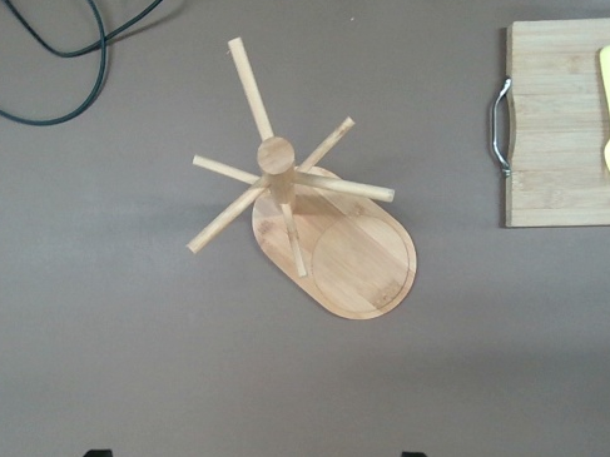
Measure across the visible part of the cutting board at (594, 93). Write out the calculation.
Actual span ≈ 23.9 cm
Edges: (594, 19), (594, 224)
Apparent span = 224 − 19 = 205 px
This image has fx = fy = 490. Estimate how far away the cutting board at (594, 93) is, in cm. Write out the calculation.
Depth = focal length × actual span ÷ apparent span = 490 × 23.9 ÷ 205 = 57.1 cm
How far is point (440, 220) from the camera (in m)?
0.602
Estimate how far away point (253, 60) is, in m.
0.593
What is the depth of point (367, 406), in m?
0.622
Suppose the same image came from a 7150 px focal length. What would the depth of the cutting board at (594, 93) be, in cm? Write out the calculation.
Depth = focal length × actual span ÷ apparent span = 7150 × 23.9 ÷ 205 = 833.6 cm
